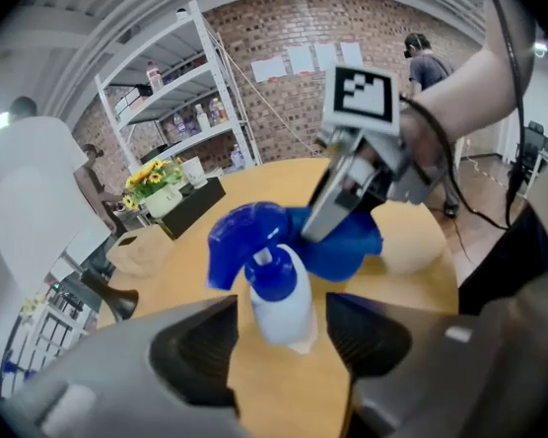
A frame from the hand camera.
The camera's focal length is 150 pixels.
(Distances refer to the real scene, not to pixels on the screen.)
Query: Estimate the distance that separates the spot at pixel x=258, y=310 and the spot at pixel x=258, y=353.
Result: 119 mm
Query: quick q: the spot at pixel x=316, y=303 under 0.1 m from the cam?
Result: nope
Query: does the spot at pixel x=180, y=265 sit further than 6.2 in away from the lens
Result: yep
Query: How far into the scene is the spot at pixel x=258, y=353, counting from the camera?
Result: 141 mm
